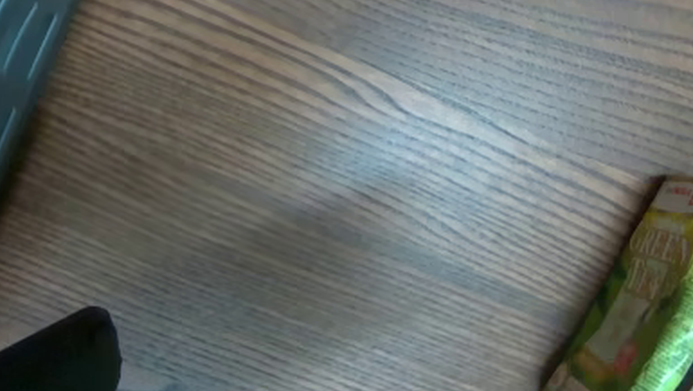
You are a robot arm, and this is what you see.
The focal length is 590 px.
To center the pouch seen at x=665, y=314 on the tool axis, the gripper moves 10 centimetres to the right and 10 centimetres down.
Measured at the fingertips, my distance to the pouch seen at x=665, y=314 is 19 centimetres.
